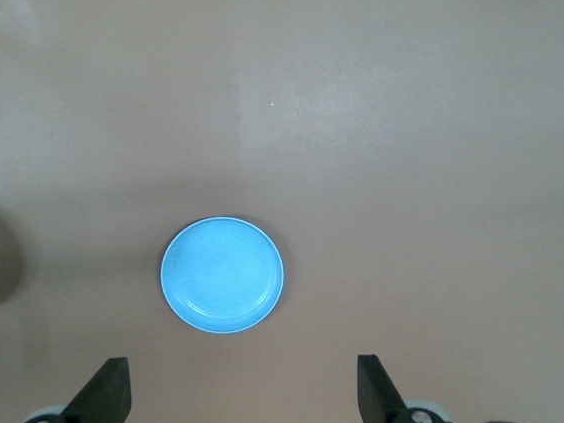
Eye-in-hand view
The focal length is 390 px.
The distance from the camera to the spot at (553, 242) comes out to 685 mm.
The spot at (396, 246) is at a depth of 663 mm.
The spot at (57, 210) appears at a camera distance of 606 mm.
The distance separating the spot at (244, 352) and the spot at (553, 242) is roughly 575 mm.
